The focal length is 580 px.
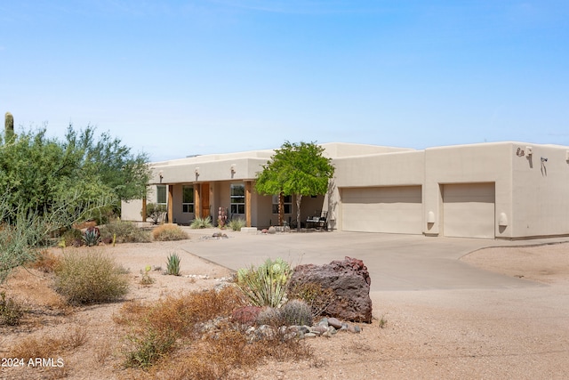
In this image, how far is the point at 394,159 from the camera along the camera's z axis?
2752 cm

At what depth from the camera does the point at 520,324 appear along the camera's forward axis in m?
8.95

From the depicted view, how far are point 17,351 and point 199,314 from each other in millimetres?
2419

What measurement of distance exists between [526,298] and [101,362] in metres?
8.72

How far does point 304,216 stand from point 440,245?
13020mm

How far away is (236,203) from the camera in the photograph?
35312 mm

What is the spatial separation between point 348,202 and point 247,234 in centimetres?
560

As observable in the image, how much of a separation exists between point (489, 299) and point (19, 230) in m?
8.72

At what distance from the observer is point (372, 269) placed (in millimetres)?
16438

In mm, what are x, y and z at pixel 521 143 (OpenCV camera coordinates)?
(9546, -1863, 23375)

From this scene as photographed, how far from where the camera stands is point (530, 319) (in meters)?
9.41

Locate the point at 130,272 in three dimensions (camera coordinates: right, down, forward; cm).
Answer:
(-401, 215, 1509)

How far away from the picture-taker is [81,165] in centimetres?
2323

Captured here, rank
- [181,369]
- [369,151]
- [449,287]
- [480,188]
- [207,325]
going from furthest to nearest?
[369,151]
[480,188]
[449,287]
[207,325]
[181,369]

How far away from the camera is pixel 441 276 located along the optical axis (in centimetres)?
1534

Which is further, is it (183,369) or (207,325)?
(207,325)

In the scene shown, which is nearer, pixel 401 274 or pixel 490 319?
pixel 490 319

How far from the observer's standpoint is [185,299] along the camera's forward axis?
8.95 meters

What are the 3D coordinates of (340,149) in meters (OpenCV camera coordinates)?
(3.18, -2.34, 33.16)

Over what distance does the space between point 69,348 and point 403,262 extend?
40.6 feet

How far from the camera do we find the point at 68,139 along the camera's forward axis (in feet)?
98.7

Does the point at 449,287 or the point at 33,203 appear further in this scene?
the point at 33,203

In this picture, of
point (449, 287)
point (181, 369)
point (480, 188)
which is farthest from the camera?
point (480, 188)
